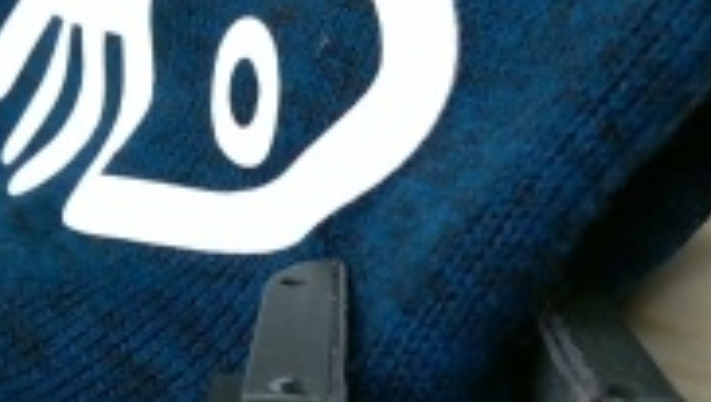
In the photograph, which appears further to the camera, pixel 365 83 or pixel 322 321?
pixel 365 83

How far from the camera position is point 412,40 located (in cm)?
10.3

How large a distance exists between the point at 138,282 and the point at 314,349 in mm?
49

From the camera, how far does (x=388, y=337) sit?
0.09 m

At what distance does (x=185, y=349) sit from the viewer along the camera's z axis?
10.9cm

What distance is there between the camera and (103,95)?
0.496ft

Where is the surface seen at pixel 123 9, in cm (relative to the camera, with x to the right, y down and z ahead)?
(-4.2, -3.4, 15.3)

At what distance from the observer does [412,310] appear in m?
0.08

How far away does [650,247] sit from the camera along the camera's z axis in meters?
0.11

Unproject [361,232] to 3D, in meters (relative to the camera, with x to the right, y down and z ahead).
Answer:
(0.001, 0.004, 0.098)

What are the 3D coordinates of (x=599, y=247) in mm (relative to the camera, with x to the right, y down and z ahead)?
(31, 6, 108)

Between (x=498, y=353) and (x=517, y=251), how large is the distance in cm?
1.1

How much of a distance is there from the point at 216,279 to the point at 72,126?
0.06 m

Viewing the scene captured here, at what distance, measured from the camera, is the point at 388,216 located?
0.10 meters

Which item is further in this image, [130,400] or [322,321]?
[130,400]

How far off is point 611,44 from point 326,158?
37 mm

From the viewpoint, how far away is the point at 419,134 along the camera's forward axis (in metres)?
0.10

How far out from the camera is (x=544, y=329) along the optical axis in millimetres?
87

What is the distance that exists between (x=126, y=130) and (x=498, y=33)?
0.07m

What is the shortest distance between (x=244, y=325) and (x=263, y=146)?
2.5cm
